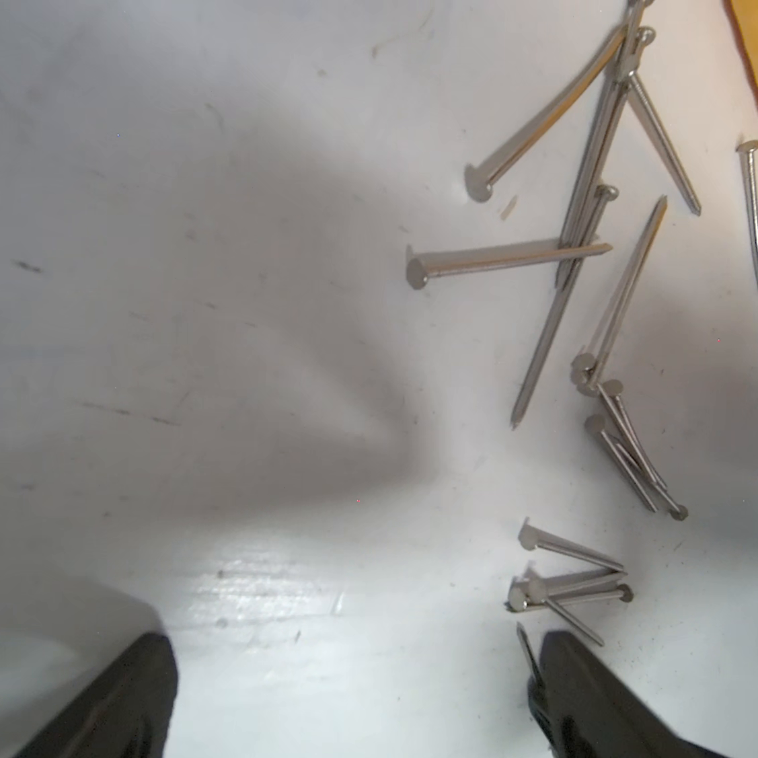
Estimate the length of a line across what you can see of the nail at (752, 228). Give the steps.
Real size ≈ 6.0 cm
Endpoints: (748, 141), (755, 278)
Apparent size = sqrt((755 - 748)^2 + (278 - 141)^2) = 137 px
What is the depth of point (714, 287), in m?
0.19
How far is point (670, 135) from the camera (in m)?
0.16
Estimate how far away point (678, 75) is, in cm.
15.3
